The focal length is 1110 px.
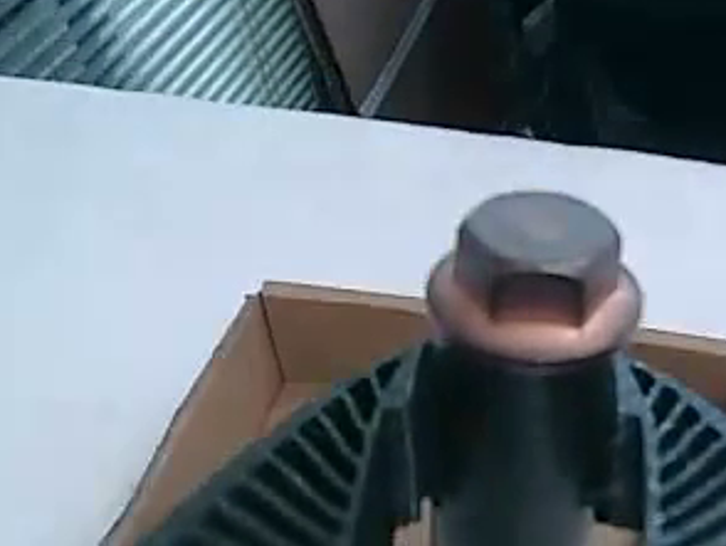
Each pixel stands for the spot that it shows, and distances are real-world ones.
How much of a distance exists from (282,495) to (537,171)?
347mm

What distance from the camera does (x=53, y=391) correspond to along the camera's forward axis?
415mm

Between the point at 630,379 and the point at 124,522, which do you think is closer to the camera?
the point at 630,379

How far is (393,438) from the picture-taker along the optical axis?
117 millimetres

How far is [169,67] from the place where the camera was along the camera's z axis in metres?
1.222

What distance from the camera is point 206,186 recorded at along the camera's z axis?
477 mm

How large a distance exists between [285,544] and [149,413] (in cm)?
30.7

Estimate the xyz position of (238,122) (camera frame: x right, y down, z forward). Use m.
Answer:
(-0.054, -0.067, 0.504)

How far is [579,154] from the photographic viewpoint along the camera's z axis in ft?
1.444

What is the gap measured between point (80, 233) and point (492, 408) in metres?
0.381

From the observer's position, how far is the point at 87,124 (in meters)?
0.528

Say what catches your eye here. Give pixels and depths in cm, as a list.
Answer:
- cardboard box [235, 374]: 34.9 cm

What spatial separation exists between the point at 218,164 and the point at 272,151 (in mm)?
23

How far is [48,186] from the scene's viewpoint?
1.641 feet

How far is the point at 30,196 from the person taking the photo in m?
0.498

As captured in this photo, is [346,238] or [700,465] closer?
[700,465]

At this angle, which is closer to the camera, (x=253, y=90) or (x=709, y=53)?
(x=709, y=53)

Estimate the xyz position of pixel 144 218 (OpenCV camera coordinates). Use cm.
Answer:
(-8.6, -2.2, 47.1)
